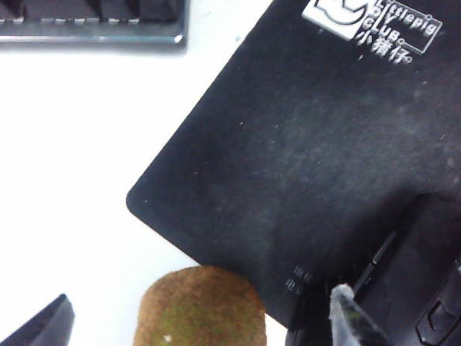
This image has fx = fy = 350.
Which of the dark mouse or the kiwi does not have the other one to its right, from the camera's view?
the dark mouse
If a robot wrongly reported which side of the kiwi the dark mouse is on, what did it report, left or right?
left
